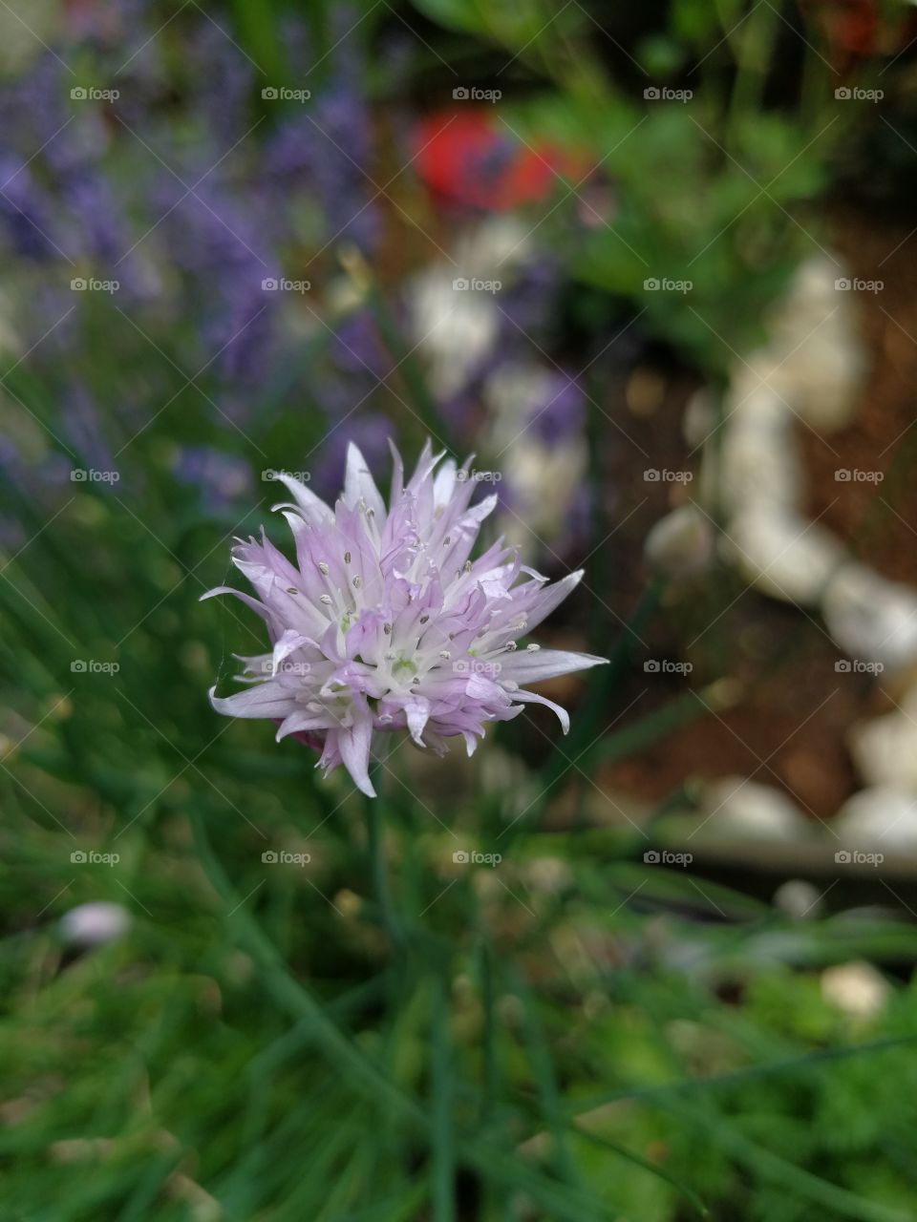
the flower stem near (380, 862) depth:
14 cm
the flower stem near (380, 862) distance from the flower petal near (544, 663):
3 cm
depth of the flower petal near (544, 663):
13 cm
